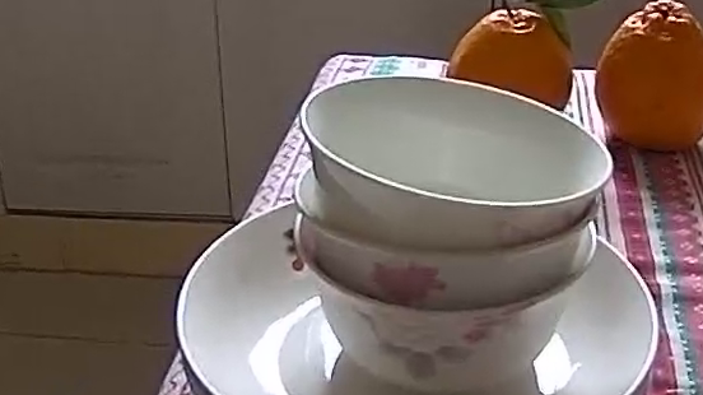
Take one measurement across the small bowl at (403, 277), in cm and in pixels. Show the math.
Actual size ≈ 9.7 cm
Edges: (295, 227), (577, 277)
Size in pixels = √((577 − 295)² + (277 − 227)²) = 286 px
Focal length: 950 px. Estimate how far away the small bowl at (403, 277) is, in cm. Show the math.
Distance = focal length × actual size ÷ size in pixels = 950 × 9.7 ÷ 286 = 32.2 cm
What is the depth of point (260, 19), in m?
1.254
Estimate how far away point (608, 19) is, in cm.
121.5
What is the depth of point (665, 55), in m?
0.547
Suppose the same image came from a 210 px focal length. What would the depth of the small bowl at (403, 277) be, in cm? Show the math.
Distance = focal length × actual size ÷ size in pixels = 210 × 9.7 ÷ 286 = 7.1 cm
